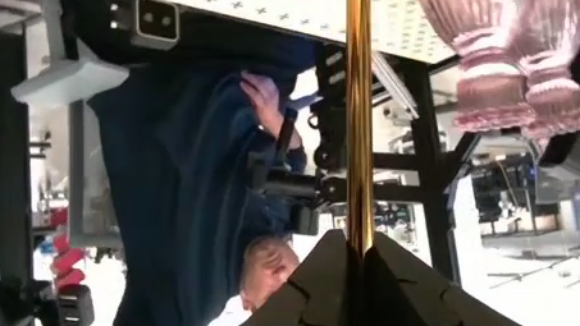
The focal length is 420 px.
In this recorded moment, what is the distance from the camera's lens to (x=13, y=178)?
1.86 m

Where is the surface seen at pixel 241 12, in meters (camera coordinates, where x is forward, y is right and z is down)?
(0.259, -0.029, -0.092)

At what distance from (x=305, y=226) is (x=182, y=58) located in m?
0.47

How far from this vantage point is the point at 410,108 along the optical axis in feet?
2.26

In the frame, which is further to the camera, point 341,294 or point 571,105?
point 571,105

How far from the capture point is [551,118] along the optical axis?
0.761 feet

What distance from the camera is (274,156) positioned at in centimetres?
92.5

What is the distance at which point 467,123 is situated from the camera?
0.655ft

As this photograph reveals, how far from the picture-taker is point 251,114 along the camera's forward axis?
1.01 metres

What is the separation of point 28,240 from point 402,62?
5.937 feet

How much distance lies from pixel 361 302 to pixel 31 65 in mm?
2388

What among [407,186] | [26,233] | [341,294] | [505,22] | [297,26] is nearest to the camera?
[341,294]

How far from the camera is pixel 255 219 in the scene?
92.9 centimetres

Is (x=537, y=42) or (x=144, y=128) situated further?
(x=144, y=128)

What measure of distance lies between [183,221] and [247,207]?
0.461 feet

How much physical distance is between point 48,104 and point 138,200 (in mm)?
299

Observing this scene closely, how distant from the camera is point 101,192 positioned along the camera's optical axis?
1.01m

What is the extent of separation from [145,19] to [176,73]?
1.719 ft

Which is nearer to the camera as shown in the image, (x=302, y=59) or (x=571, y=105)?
(x=571, y=105)

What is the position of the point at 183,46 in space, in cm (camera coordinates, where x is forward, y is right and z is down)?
(95.0, -23.5, -26.0)

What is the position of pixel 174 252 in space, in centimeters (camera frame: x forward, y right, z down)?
(90.6, -24.7, 19.4)

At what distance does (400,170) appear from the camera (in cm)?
80.4

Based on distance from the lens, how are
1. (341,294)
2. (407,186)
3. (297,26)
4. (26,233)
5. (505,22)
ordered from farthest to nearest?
(26,233) → (407,186) → (297,26) → (505,22) → (341,294)
